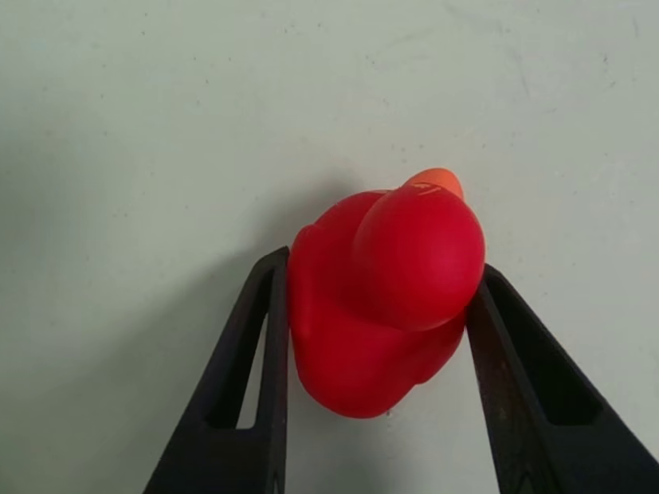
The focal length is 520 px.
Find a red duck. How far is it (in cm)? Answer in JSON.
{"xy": [385, 295], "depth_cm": 10.6}
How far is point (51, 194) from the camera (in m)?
0.12
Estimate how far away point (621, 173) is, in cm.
13.9
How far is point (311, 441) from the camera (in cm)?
13.5
